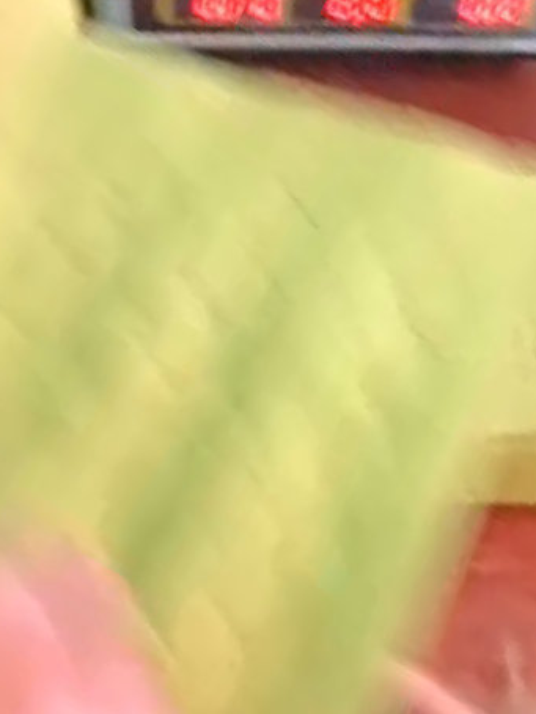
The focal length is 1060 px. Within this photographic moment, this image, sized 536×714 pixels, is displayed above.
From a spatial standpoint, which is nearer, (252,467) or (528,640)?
(252,467)

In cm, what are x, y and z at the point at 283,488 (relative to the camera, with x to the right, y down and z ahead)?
(0.3, 2.2, 17.7)

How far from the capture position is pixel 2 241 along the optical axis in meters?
0.204

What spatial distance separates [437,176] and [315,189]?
24 millimetres

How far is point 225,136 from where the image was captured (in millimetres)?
219

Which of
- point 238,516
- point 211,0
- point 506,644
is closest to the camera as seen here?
point 238,516

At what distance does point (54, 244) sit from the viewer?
0.674ft

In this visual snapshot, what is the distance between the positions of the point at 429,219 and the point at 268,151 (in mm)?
37

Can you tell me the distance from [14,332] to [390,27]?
542 mm

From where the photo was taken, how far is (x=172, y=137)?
0.721 feet

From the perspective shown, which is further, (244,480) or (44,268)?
(44,268)

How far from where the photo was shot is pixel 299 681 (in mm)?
159

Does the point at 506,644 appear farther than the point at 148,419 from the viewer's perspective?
Yes

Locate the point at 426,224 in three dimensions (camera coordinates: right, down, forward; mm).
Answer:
(31, -26, 204)

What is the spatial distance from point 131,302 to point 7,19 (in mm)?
130

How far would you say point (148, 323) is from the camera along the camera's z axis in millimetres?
198

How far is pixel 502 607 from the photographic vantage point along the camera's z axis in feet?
1.654

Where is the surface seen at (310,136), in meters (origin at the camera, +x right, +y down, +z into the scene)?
(0.009, -0.046, 0.218)

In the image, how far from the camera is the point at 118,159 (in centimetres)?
21.7

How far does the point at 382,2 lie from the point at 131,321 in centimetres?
53.0

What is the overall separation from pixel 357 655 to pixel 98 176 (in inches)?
4.28

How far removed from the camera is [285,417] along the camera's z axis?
0.608 ft

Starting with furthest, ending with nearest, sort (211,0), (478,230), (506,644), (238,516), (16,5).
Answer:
(211,0)
(506,644)
(16,5)
(478,230)
(238,516)
